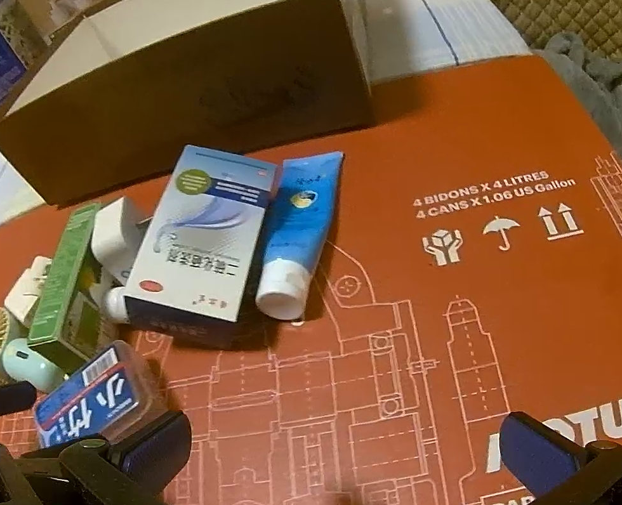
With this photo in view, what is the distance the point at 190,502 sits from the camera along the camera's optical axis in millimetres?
225

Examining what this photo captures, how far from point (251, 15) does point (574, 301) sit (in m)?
0.265

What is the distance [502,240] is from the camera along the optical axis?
0.264 m

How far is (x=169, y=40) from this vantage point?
0.301 metres

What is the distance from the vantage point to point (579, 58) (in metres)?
0.627

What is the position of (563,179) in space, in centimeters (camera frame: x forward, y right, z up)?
(27.6, 16.3, 5.1)

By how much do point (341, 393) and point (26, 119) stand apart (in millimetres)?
348

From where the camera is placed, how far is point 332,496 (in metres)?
0.207

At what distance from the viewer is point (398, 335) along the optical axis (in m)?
0.249

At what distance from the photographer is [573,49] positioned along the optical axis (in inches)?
25.29

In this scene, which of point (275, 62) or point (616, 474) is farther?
point (275, 62)

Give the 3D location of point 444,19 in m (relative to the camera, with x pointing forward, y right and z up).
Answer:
(0.435, 0.132, 0.244)

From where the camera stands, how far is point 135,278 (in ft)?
0.813

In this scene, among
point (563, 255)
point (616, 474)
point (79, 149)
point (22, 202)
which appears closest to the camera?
point (616, 474)

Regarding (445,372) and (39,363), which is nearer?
(445,372)

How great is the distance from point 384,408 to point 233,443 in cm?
8.4

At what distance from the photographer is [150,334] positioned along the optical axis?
0.306 meters

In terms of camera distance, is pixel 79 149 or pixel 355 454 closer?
pixel 355 454

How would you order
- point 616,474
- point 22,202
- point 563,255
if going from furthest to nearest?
point 22,202
point 563,255
point 616,474

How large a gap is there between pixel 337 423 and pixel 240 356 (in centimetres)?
7.5

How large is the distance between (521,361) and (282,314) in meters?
0.133

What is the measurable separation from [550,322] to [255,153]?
10.40 inches

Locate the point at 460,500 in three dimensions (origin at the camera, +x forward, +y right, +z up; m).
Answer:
(0.187, 0.067, -0.112)
